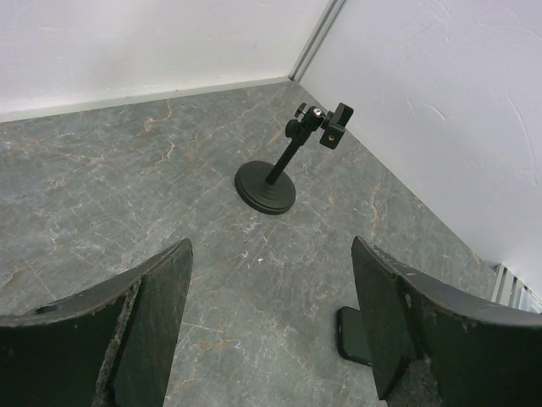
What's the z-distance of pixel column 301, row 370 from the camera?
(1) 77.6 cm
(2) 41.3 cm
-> 2
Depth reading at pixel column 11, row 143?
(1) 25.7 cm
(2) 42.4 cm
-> 2
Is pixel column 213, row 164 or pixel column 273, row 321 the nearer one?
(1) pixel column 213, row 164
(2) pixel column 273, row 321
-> 2
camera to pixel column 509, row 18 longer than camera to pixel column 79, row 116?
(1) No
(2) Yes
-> 2
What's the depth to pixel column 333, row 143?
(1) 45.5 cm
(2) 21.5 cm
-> 1
